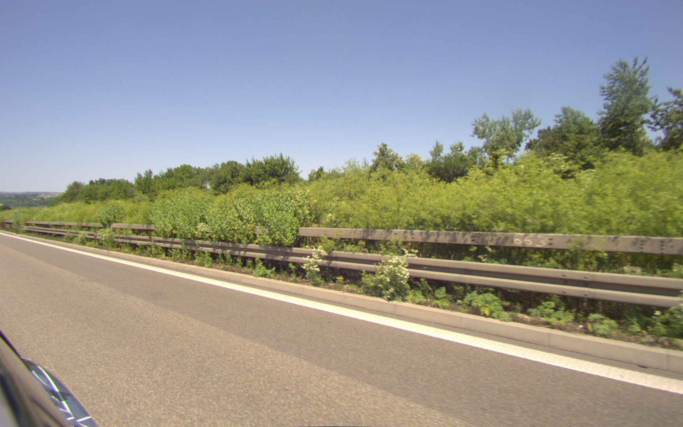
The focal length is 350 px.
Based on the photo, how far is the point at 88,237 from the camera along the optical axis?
17.6 metres

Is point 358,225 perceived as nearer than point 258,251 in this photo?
Yes

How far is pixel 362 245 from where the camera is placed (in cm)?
688

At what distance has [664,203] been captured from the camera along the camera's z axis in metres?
4.07

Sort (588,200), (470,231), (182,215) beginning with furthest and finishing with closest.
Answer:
(182,215) → (470,231) → (588,200)

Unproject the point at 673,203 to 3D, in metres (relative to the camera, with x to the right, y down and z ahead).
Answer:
(3.73, -0.10, 3.93)

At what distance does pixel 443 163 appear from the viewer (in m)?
33.2

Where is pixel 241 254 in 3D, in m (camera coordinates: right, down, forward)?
(-2.34, 1.02, 8.74)

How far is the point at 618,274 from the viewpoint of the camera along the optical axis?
15.1ft

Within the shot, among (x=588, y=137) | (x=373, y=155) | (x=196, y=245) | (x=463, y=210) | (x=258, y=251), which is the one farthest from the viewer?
(x=373, y=155)

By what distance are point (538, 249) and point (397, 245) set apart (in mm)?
2132

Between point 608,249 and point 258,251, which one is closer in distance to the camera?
point 608,249

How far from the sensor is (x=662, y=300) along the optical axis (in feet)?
12.3

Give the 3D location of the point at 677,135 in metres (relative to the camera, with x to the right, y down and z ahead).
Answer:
(21.34, -4.66, 22.20)

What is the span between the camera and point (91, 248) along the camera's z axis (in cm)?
1573

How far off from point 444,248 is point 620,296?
229cm

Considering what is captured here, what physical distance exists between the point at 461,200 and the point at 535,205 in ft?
3.65

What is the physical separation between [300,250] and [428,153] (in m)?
30.0

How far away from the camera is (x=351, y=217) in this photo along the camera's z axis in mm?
7216

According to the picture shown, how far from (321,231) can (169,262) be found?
633 centimetres

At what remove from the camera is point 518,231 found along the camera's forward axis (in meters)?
4.82

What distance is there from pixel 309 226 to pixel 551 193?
453 cm

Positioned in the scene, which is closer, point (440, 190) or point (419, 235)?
point (419, 235)
